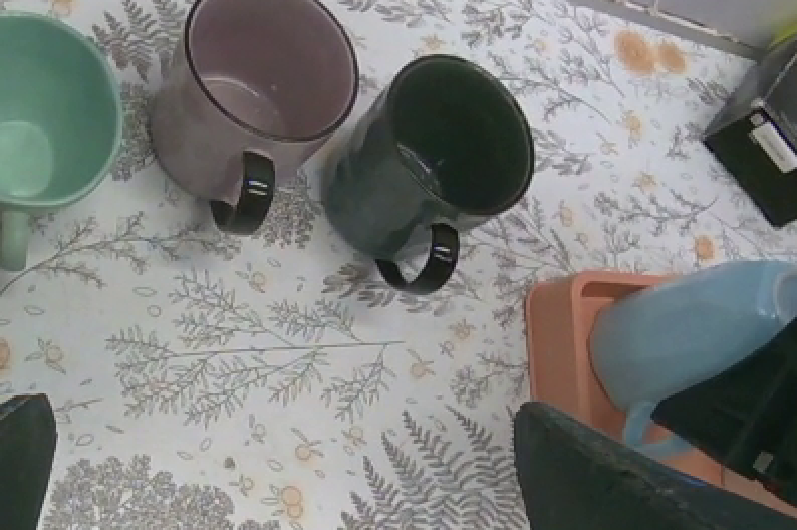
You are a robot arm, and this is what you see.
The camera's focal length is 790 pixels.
Input: If you removed whichever of the green cup @ (21, 103) or the mug @ (261, 75) is further right in the image, which would remain?
(1) the mug
(2) the green cup
Output: 2
Input: Reading the objects left to right like words in a sentence, does the green cup @ (21, 103) come before or after the mug @ (261, 75)?
(1) before
(2) after
Output: 1
